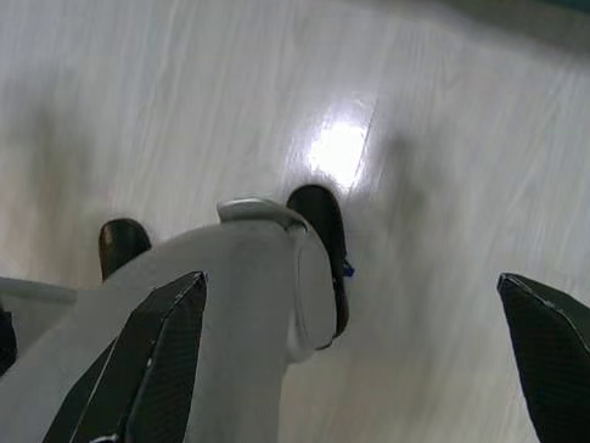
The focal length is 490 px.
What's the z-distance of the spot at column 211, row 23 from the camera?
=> 57.3 cm.
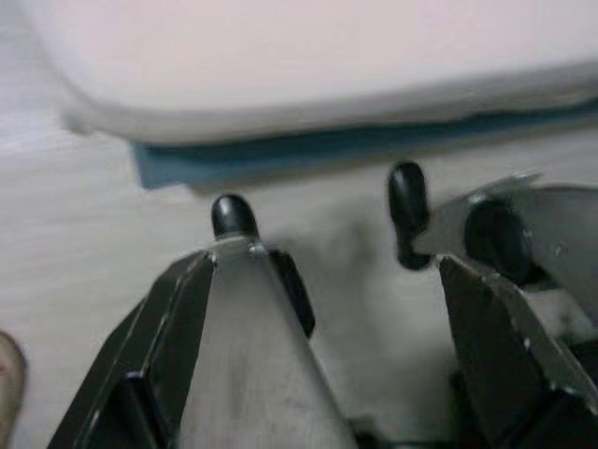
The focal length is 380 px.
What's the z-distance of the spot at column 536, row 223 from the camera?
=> 29.6 cm.
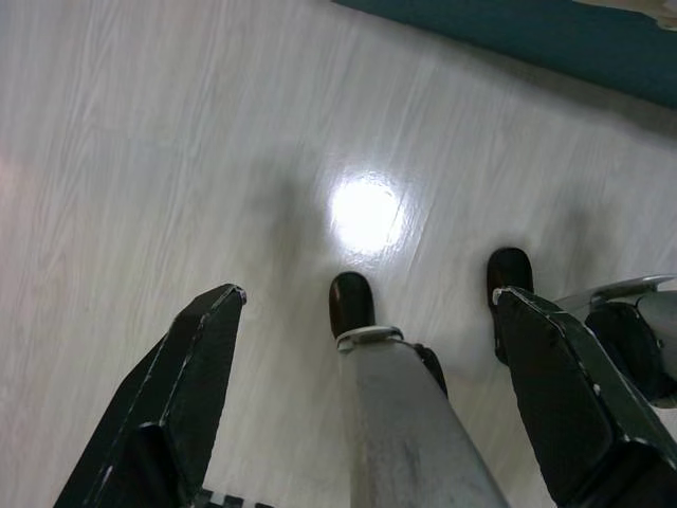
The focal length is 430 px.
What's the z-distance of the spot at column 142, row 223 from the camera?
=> 62.0 cm.
